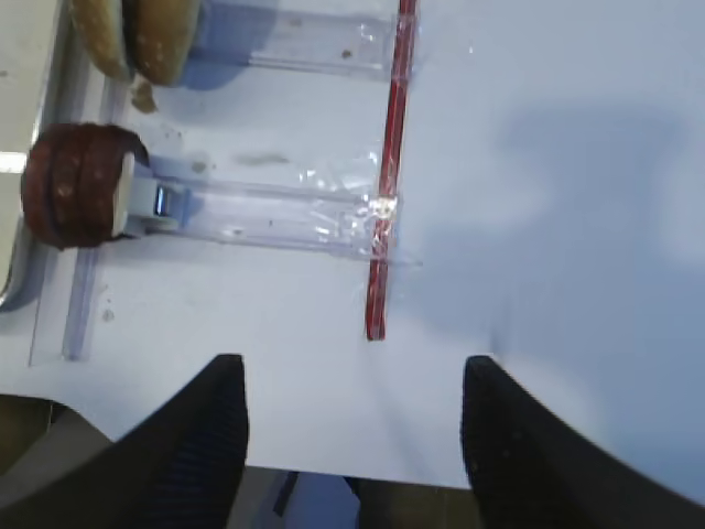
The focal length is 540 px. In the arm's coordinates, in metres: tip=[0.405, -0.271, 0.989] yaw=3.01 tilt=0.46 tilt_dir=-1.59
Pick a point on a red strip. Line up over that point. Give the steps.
Red strip: pixel (376, 309)
Where the gripper would land: (368, 331)
Offset right in the image ≈ 0.004 m
Offset up in the image ≈ 0.013 m
Image right, in the arm's axes = (cos(yaw), sin(yaw)) = (cos(3.01), sin(3.01)) = (-0.991, 0.131)
Image up, in the arm's axes = (-sin(yaw), cos(yaw)) = (-0.131, -0.991)
Move = offset right · image right + offset up · image up = 0.004 · (-0.991, 0.131) + 0.013 · (-0.131, -0.991) = (-0.006, -0.012) m
Target = tip + move = (0.405, -0.271) + (-0.006, -0.012) = (0.399, -0.283) m
Length of the move = √((-0.006)² + (-0.012)²) = 0.013 m
Lined up to begin with (within 0.02 m)? 0.013 < 0.02, so yes
